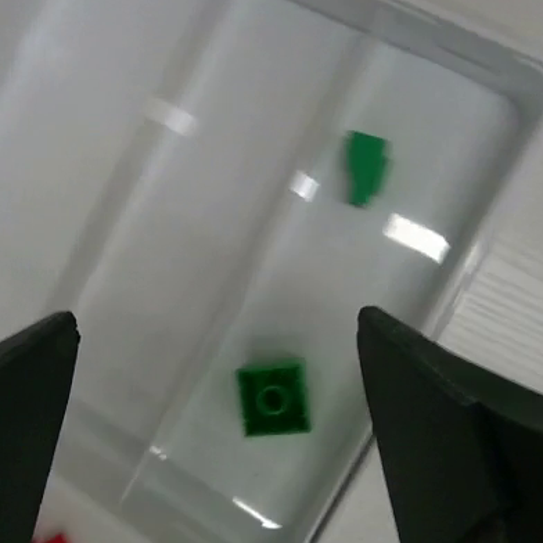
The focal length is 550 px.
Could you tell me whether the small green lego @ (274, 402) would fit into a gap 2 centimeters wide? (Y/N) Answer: N
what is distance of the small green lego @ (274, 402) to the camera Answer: About 25.0 centimeters from the camera.
